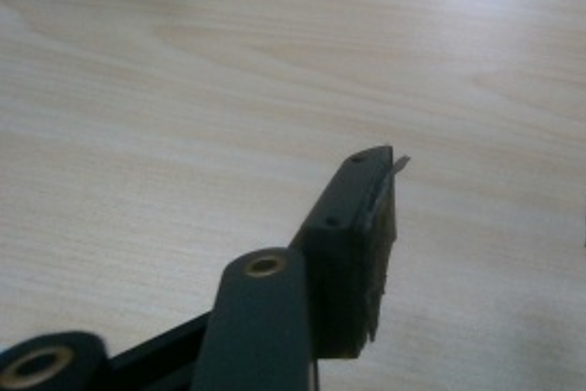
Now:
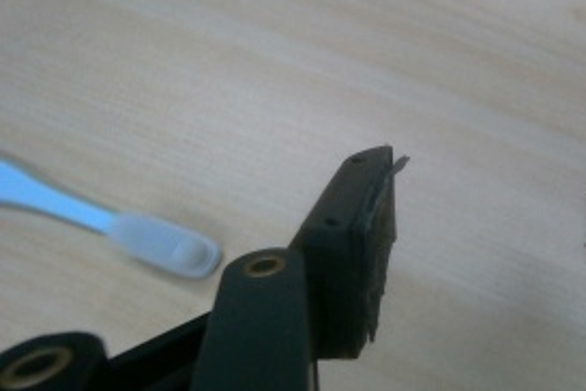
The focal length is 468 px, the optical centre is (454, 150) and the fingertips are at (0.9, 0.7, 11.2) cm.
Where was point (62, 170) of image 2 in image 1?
out of view
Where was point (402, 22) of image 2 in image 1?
[305, 110]
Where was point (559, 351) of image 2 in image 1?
out of view
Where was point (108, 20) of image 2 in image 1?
out of view
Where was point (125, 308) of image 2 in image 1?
out of view
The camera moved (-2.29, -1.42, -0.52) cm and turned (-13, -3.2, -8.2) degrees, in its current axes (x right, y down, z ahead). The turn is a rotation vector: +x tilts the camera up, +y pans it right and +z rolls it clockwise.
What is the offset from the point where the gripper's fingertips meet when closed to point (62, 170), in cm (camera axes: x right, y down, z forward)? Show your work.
In image 1: out of view, so can't triangulate
Depth by eye ≈ 15.7 cm
Right of the camera ≈ -13.3 cm
Down from the camera ≈ 0.7 cm
From the fingertips = (right, down, depth) - fingertips = (-13.3, 0.7, 15.7) - (0.9, 0.7, 11.2) = (-14.2, 0.0, 4.5) cm
Between the fingers? no
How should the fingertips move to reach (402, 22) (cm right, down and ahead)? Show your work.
In image 1: (305, 110)
Lens distortion: small
Without the rotation = (305, 110) rotated by (13, 3.2, 8.2) degrees = (342, -19)
Parallax in x = 342 - 402 = -60 px
Pixels from centre = 342 - 454 = -112 px
Depth = (focal length · move right - pixels from centre · move ahead) / parallax = (468 · (-2.29) - (-112) · (-0.52)) / (-60) = (-1071.72 - 58.24) / (-60) = -1129.96 / (-60) = 18.8 cm
Right of the camera = (x - centre x) · depth / focal length = (402 - 454) · 18.8 / 468 = -2.1 cm
Down from the camera = (y - centre y) · depth / focal length = (22 - 150) · 18.8 / 468 = -5.1 cm
From the fingertips = (right, down, depth) - fingertips = (-2.1, -5.1, 18.8) - (0.9, 0.7, 11.2) = (-3.0, -5.8, 7.6) cm
Between the fingers? no
